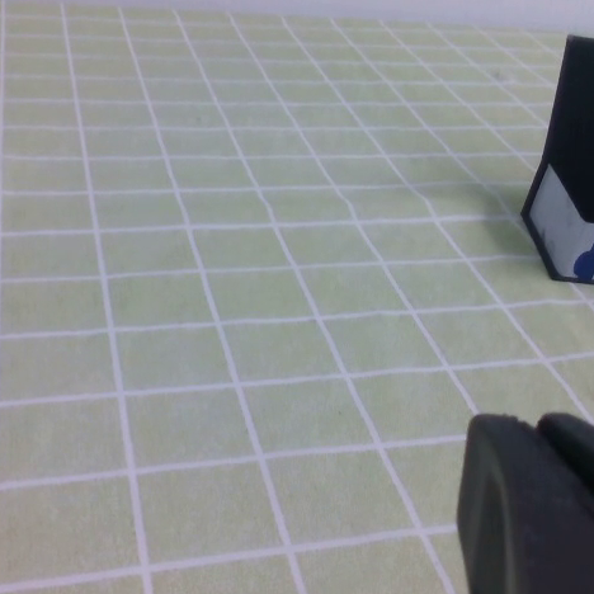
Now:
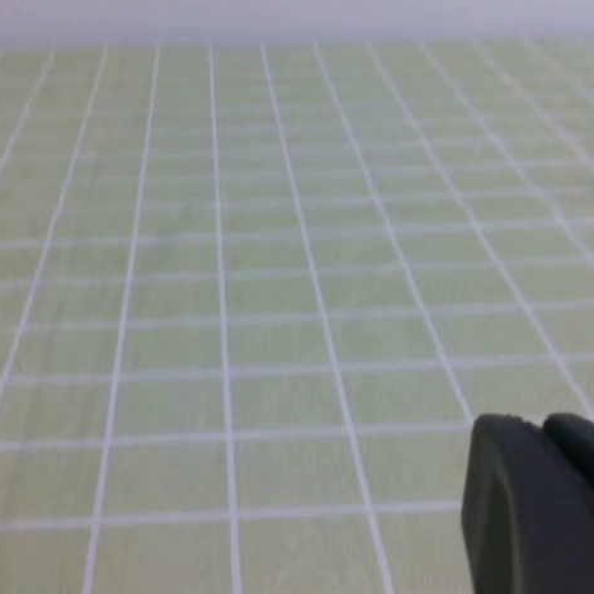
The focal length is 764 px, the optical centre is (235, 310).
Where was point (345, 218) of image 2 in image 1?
[142, 218]
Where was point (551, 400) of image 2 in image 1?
[339, 420]
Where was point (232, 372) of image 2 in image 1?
[1, 401]
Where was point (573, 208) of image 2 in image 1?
[368, 212]
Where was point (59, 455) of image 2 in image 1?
out of view
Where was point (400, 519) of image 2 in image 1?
[179, 569]
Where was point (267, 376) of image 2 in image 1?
[41, 404]
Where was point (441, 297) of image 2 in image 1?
[236, 308]
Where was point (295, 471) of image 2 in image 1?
[65, 519]
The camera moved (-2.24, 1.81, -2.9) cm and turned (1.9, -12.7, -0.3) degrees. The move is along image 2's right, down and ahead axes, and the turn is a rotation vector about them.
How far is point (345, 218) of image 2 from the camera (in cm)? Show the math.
Same point in image 1: (142, 218)
Lens distortion: small
Corrected for the turn = (142, 218) rotated by (-1.9, 12.7, 0.3) degrees = (313, 244)
Parallax in x = 313 - 345 = -32 px
Pixels from centre = 313 - 235 = 78 px
Depth = (focal length * move right - pixels from centre * move ahead) / parallax = (764 * (-2.24) - 78 * (-2.9)) / (-32) = (-1711.36 - (-226.2)) / (-32) = -1485.16 / (-32) = 46.4 cm
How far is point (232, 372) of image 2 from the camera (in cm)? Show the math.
Same point in image 1: (1, 401)
Lens distortion: small
Corrected for the turn = (1, 401) rotated by (-1.9, 12.7, 0.3) degrees = (176, 422)
Parallax in x = 176 - 232 = -56 px
Pixels from centre = 176 - 235 = -59 px
Depth = (focal length * move right - pixels from centre * move ahead) / parallax = (764 * (-2.24) - (-59) * (-2.9)) / (-56) = (-1711.36 - 171.1) / (-56) = -1882.46 / (-56) = 33.6 cm
